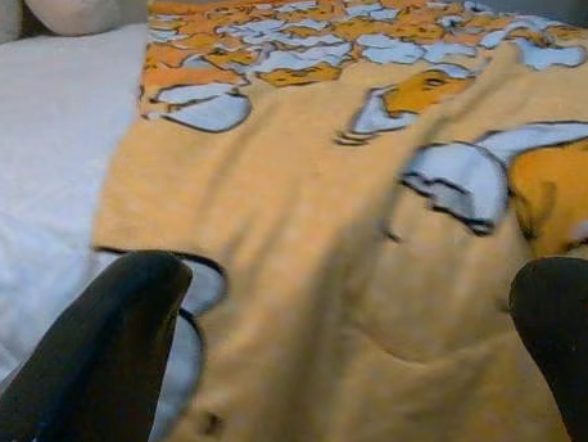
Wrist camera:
Along the viewing direction, how far away is the spot at pixel column 285, row 194?
(1) 232 mm (2) 460 mm
Answer: (2)
Farther one, the spot at pixel column 80, row 303 or the spot at pixel column 506, row 190?
(1) the spot at pixel column 80, row 303 (2) the spot at pixel column 506, row 190
Answer: (2)
Let me check the distance from the spot at pixel column 569, row 100 to the spot at pixel column 80, row 303.
(1) 325 mm (2) 630 mm
Answer: (2)
As seen in the photo, which lies farther from the camera: the spot at pixel column 335, row 71 or the spot at pixel column 569, row 100?
(1) the spot at pixel column 335, row 71 (2) the spot at pixel column 569, row 100
Answer: (1)
The spot at pixel column 451, row 36 or the spot at pixel column 281, row 153: which one is farther away from the camera?
(1) the spot at pixel column 451, row 36 (2) the spot at pixel column 281, row 153
Answer: (1)
Length of the straight line joining the spot at pixel column 285, row 194 and the spot at pixel column 335, row 71?
(1) 376 mm (2) 658 mm
Answer: (1)
Quick check: how far is the spot at pixel column 506, row 190 from the spot at pixel column 451, row 36?
(1) 288 mm (2) 153 mm (3) 81 mm (4) 543 mm
Answer: (4)
